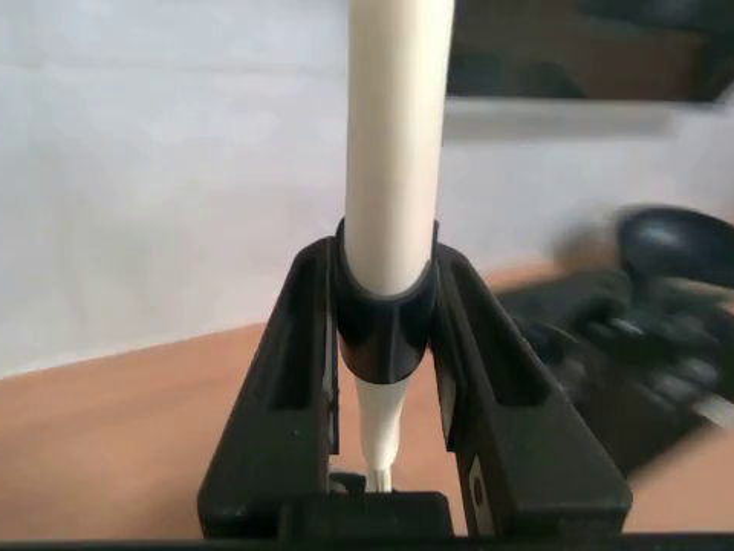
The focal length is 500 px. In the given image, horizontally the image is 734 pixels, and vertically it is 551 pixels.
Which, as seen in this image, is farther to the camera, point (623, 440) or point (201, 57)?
point (623, 440)

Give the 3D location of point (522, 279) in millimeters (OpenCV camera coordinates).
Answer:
(364, 9, 1192)

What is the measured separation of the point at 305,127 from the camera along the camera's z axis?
0.725 metres

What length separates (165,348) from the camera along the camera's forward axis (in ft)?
2.442

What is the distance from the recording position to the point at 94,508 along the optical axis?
506 mm

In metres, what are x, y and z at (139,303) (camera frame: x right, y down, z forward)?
(-0.341, 0.042, 0.725)

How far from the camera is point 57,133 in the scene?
55.1 centimetres

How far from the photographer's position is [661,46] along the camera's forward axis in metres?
0.889

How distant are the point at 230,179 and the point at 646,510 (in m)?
0.725

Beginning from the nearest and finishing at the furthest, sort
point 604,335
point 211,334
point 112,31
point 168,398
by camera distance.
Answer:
point 112,31, point 168,398, point 211,334, point 604,335

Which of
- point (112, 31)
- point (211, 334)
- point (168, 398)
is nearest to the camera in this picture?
point (112, 31)

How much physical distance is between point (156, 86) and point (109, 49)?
0.063 m

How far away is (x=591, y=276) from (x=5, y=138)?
112.3 cm

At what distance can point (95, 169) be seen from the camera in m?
0.594

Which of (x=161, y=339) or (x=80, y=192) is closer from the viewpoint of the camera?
(x=80, y=192)

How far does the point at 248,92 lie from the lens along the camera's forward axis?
0.652 metres

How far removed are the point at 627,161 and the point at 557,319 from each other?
433 millimetres

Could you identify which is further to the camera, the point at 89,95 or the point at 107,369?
the point at 107,369

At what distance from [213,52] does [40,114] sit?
0.689 feet

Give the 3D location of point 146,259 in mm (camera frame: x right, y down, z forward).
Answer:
(-316, -23, 692)

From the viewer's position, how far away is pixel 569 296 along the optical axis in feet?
3.664

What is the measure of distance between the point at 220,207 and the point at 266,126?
13.4 centimetres

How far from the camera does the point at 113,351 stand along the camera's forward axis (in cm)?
73.8
